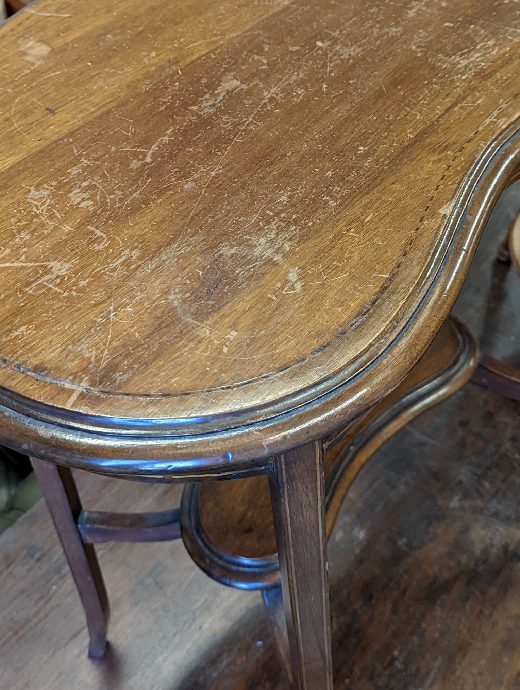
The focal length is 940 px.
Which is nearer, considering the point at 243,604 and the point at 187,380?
the point at 187,380

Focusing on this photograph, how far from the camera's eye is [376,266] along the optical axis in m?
0.80

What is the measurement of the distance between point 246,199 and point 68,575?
3.09ft

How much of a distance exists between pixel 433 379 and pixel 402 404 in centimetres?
6

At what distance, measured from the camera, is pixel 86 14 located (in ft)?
3.64

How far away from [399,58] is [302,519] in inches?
19.8

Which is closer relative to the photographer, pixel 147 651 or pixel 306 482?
pixel 306 482

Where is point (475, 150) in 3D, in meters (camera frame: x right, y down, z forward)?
(0.21, -0.19, 0.89)

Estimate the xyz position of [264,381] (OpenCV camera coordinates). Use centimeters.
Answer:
(0, 3, 73)

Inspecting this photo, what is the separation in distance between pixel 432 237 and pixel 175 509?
25.5 inches

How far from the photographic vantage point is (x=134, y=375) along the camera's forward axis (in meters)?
0.74

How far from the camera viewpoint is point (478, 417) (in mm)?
1786

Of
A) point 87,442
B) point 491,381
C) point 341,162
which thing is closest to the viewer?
point 87,442

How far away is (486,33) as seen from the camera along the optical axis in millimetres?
1024

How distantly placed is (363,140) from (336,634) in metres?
0.89

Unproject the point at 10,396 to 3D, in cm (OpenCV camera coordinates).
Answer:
(-19, 4, 74)

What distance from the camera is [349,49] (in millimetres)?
1023

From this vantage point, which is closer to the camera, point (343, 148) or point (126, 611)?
point (343, 148)

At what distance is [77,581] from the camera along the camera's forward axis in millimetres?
1408

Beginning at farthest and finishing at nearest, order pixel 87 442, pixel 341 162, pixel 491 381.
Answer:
pixel 491 381 → pixel 341 162 → pixel 87 442

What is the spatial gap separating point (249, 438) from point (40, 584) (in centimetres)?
100

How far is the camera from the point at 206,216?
33.5 inches

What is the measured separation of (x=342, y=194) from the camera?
861 millimetres
